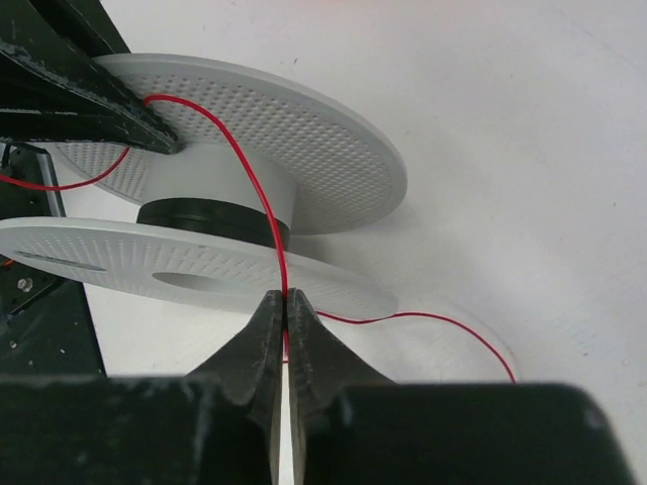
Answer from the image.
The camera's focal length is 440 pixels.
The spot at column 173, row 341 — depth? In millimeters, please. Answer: The depth is 334 mm.
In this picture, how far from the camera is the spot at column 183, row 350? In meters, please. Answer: 0.329 m.
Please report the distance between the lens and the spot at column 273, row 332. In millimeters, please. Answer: I'd say 101 mm.
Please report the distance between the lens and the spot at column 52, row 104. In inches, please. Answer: I'd say 6.2 in.
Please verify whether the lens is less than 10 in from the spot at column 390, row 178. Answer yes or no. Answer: yes
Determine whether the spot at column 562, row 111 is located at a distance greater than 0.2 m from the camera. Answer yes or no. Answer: yes
